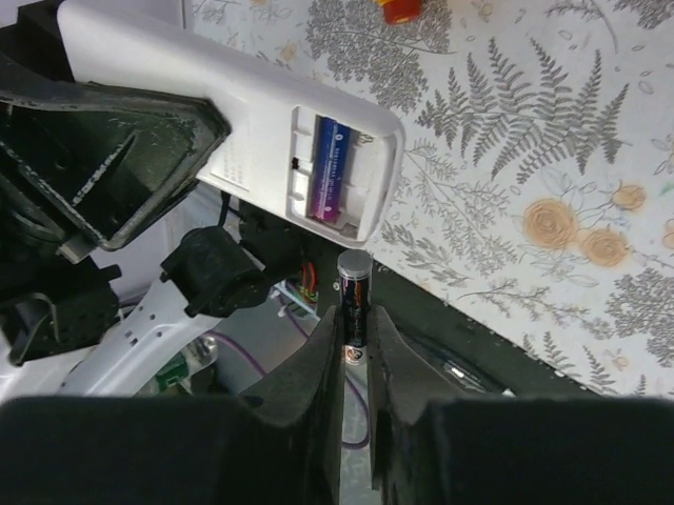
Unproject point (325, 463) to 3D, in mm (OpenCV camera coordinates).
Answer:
(-2, 32, 69)

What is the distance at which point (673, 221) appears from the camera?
0.276 meters

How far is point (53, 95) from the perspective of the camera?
171 millimetres

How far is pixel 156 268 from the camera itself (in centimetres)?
82.6

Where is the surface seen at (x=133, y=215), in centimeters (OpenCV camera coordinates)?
(-8.1, -1.5, 18.5)

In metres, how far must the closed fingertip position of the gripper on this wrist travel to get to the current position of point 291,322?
0.476

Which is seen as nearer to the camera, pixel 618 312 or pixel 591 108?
pixel 591 108

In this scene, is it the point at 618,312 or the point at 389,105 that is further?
the point at 389,105

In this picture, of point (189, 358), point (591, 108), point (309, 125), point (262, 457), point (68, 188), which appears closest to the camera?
point (262, 457)

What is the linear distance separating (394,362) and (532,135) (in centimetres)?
28.3

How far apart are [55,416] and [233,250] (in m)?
0.432

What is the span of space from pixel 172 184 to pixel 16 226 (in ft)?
0.425

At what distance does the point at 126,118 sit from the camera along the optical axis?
6.48 inches

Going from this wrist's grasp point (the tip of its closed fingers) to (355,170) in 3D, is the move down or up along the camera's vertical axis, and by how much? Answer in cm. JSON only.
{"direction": "up", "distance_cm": 4.6}

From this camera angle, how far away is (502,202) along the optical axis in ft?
1.158

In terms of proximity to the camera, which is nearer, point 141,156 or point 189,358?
point 141,156

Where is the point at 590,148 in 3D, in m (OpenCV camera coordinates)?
(0.170, -0.069, 0.296)

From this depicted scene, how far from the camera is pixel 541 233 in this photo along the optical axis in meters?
0.339

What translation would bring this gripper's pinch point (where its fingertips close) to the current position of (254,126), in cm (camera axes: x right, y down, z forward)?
(-3.4, -6.2, 0.4)

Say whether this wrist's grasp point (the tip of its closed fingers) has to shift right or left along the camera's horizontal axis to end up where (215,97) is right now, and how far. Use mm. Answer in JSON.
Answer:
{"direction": "left", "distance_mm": 47}

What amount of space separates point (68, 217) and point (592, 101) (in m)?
0.304

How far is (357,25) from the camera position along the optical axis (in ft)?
1.284

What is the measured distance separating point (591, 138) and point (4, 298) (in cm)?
37.9

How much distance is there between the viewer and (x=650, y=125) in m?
0.269

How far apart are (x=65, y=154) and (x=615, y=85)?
0.303 metres

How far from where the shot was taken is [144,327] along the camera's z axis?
1.459ft

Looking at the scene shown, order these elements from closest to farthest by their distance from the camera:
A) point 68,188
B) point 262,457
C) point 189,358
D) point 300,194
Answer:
point 262,457
point 300,194
point 68,188
point 189,358
